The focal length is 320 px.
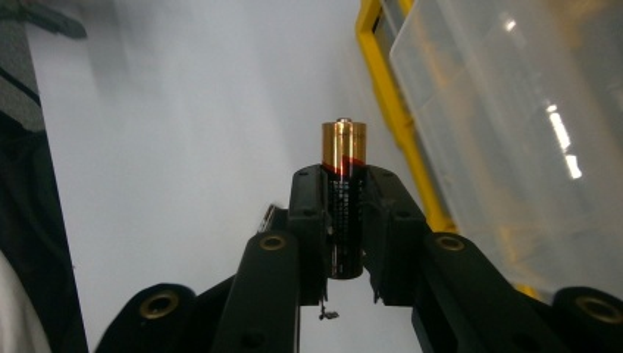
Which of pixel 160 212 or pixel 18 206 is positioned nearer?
pixel 160 212

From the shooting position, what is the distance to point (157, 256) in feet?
1.10

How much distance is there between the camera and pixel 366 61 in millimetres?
378

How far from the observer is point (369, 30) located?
0.37 metres

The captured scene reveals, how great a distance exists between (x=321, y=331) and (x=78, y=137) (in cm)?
33.8

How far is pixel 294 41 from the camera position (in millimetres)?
394

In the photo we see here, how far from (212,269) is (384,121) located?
0.840 feet

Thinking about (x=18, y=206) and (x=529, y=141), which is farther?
(x=18, y=206)

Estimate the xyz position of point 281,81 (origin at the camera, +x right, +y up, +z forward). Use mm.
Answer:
(-35, 113, 382)

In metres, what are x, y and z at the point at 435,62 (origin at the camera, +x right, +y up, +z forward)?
(0.101, 0.092, 0.258)

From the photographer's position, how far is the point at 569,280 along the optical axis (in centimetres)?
20.0

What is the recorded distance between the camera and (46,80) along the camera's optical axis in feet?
1.18

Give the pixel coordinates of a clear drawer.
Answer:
(515,138)

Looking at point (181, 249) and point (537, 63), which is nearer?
point (537, 63)

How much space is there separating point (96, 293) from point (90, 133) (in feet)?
0.57

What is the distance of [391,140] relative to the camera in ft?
1.24

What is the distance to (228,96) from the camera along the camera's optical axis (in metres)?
0.37

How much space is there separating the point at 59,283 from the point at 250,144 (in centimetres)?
25.8
